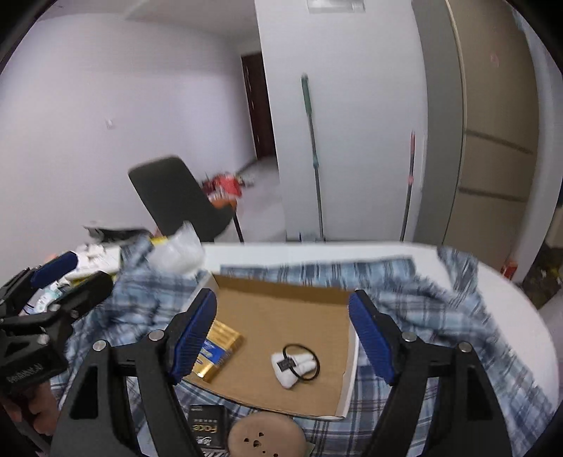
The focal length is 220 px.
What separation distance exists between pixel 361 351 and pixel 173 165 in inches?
37.49

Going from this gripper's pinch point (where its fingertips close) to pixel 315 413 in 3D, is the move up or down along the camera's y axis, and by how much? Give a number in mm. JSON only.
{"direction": "down", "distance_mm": 172}

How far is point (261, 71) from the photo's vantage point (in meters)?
3.092

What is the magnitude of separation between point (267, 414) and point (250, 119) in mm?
4303

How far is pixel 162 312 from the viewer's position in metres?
0.312

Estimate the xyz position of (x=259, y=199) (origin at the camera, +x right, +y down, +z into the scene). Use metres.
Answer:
(-0.246, -0.427, 2.576)

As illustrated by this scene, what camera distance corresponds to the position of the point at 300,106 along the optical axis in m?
1.110

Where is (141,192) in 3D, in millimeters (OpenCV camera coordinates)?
(-682, -210, 889)

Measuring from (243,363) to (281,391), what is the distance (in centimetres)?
6.6

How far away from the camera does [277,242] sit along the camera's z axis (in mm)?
1821

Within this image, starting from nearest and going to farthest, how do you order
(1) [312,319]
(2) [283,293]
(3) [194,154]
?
1. (1) [312,319]
2. (2) [283,293]
3. (3) [194,154]

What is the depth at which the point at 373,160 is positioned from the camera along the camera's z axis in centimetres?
116.8

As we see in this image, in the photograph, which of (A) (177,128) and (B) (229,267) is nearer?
(B) (229,267)

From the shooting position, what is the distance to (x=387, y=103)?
0.953 meters

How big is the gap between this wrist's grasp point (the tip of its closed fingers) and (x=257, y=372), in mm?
185

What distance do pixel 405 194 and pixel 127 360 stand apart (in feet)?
4.853

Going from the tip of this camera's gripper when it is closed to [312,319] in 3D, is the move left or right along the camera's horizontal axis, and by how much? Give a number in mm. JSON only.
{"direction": "right", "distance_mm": 47}

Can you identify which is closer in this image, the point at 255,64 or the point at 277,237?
the point at 277,237

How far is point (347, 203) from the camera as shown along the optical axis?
136.8cm

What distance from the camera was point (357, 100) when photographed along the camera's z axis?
0.998 m

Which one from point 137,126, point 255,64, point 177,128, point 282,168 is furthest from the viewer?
point 255,64

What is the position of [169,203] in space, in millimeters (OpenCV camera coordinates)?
(-521, -150, 912)

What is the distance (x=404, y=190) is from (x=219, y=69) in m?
3.132

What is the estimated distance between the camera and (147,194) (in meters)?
0.888

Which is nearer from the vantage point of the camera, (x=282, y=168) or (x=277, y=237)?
(x=282, y=168)

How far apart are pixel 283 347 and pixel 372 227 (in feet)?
4.345

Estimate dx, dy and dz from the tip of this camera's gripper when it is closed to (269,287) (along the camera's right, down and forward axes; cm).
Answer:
(-1.8, 4.6, 20.6)
